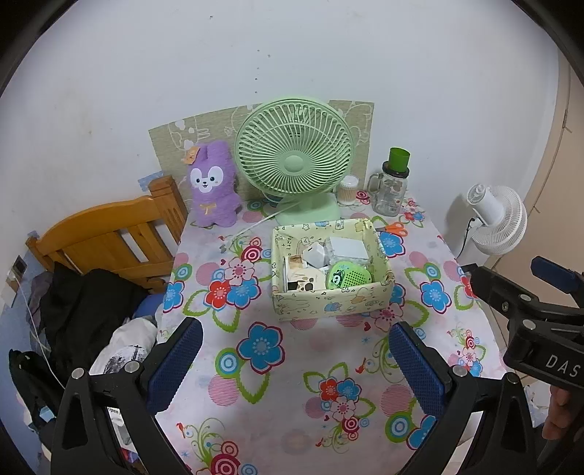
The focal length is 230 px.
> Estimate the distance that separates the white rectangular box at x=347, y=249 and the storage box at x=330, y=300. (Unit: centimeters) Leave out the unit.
12.0
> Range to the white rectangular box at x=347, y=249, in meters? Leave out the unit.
0.420
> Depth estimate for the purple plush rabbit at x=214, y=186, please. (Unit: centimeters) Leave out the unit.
50.8
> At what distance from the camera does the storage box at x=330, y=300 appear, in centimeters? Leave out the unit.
34.5
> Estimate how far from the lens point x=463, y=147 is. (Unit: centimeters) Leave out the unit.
56.5
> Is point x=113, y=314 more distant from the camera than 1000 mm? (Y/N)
N
